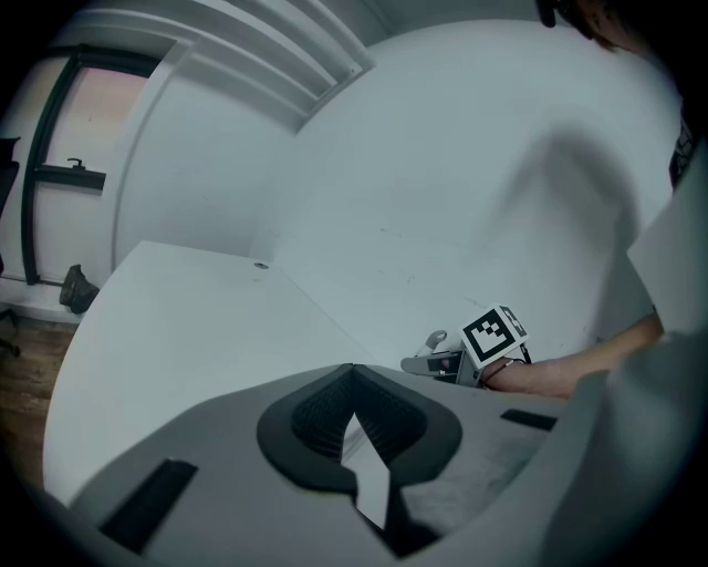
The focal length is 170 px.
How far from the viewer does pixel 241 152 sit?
2.547 feet

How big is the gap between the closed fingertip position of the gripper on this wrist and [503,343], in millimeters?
172

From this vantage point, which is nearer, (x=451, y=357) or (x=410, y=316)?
(x=451, y=357)

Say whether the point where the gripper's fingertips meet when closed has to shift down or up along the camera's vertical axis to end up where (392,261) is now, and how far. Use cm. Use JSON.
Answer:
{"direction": "up", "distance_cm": 10.6}

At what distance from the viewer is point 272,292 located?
1.723ft

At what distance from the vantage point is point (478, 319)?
7.50 inches

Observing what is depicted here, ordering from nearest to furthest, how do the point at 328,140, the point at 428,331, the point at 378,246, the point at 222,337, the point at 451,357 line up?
the point at 451,357, the point at 222,337, the point at 428,331, the point at 378,246, the point at 328,140

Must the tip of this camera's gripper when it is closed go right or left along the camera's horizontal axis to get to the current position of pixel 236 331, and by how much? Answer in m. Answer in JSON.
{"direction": "left", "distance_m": 0.249}

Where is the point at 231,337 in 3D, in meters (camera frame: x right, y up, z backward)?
(-0.238, -0.107, -0.276)

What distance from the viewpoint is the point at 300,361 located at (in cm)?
30.5

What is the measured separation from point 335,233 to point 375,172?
0.789 feet

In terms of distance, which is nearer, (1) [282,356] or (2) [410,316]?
(1) [282,356]

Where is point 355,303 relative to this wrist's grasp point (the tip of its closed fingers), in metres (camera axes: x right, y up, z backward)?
(-0.003, -0.009, -0.367)

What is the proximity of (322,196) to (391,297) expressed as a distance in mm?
496

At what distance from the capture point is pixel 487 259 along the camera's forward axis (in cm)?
28.5

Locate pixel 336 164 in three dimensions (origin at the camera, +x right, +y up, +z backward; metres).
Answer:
(-0.070, 0.485, -0.603)

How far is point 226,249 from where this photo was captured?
3.246 ft

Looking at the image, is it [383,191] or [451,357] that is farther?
[383,191]

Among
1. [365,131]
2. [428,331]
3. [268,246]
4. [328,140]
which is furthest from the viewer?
[268,246]

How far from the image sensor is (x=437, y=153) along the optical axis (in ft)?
1.175

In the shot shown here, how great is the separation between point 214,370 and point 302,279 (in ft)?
1.558

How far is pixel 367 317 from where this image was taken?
17.65 inches

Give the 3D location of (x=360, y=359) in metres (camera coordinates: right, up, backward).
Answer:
(0.015, -0.189, -0.390)

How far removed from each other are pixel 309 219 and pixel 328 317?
0.414m

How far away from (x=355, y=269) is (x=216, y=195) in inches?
41.32

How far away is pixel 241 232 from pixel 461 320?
4.285ft

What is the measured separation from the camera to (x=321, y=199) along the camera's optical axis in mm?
631
